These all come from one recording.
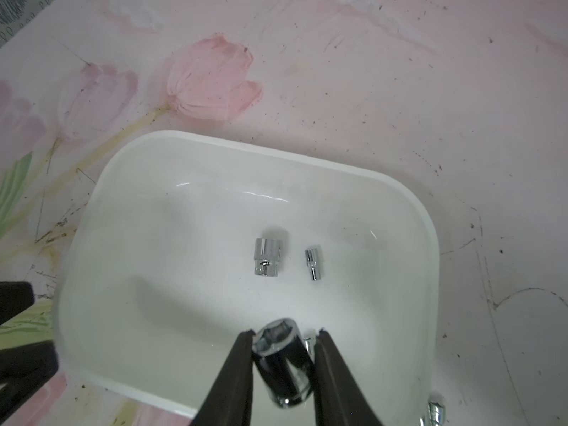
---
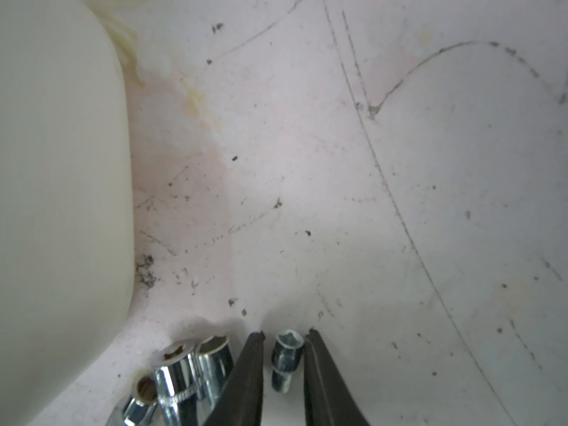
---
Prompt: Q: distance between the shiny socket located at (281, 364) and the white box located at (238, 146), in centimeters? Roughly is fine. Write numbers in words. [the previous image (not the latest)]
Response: fourteen centimetres

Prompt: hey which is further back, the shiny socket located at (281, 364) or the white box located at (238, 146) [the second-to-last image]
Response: the white box

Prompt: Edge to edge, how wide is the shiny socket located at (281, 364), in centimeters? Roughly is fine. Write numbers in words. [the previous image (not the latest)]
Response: two centimetres

